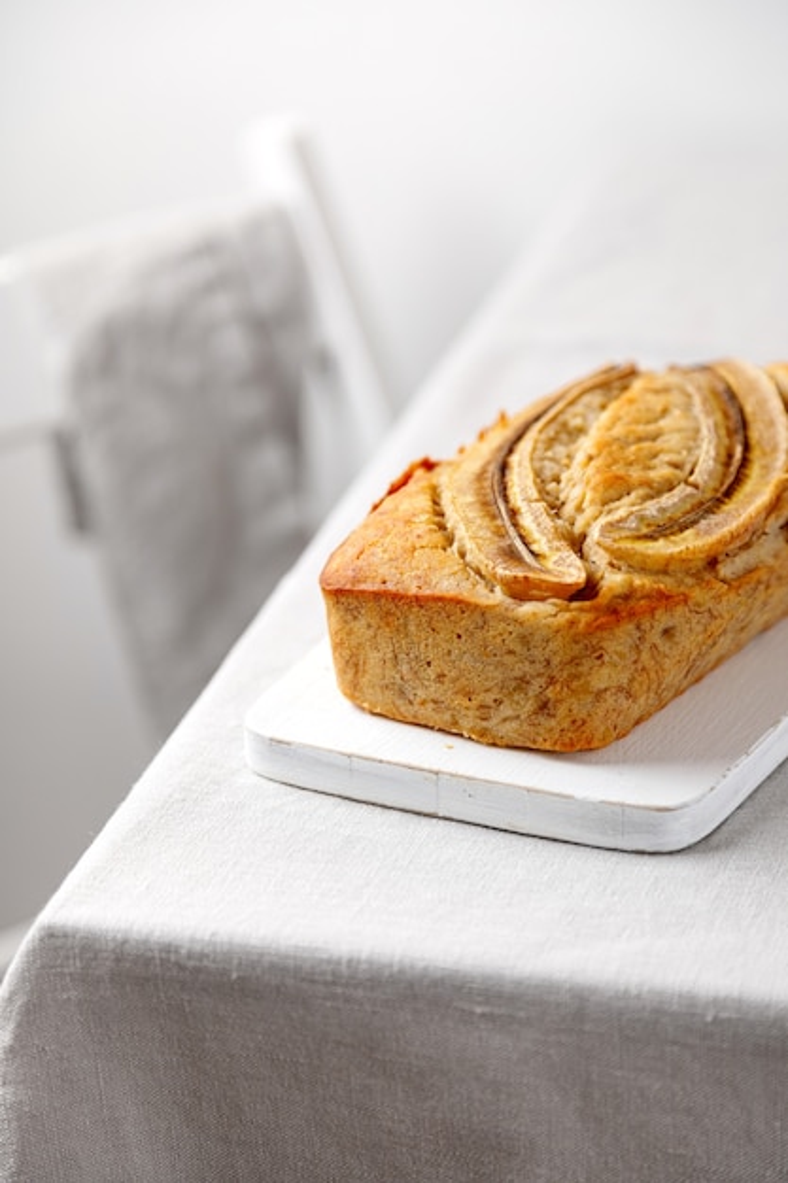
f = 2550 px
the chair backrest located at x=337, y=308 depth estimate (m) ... 1.760
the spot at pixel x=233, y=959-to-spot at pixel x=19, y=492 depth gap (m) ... 0.941
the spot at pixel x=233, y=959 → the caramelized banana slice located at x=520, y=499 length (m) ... 0.251
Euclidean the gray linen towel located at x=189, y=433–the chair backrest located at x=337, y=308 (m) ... 0.141
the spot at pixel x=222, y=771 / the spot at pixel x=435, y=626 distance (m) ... 0.119
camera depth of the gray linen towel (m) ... 1.713
